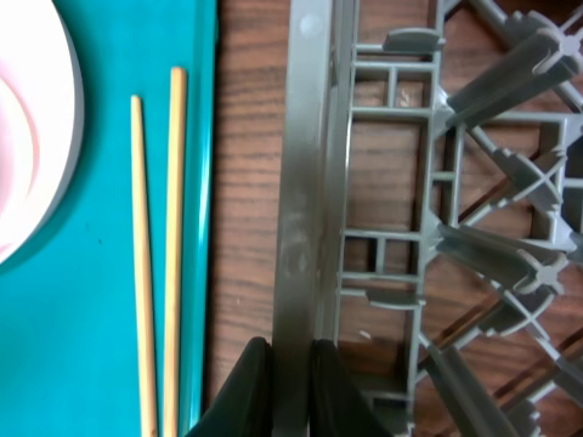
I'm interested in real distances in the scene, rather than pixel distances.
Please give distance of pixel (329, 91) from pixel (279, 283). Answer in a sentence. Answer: That's roughly 44 millimetres.
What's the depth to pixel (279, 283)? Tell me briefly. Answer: Estimated at 88 millimetres.
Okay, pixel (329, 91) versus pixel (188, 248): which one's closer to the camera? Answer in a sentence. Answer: That would be pixel (329, 91).
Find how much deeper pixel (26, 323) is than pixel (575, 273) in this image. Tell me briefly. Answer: Estimated 36 millimetres.
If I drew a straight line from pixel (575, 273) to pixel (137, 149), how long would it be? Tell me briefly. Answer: Straight line: 207 millimetres.
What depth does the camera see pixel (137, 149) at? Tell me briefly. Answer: Approximately 189 millimetres.
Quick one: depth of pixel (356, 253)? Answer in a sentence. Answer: Pixel (356, 253) sits about 182 millimetres away.
